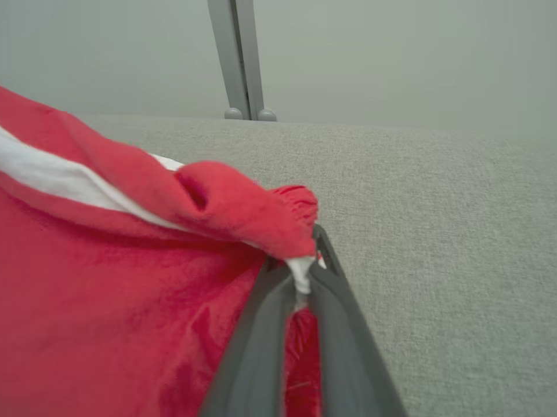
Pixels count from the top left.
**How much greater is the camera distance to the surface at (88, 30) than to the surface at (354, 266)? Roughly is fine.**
38 cm.

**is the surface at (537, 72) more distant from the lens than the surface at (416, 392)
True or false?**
True.

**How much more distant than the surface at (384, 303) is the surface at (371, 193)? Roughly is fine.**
6 cm.

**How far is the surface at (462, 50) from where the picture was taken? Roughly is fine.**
47 cm.

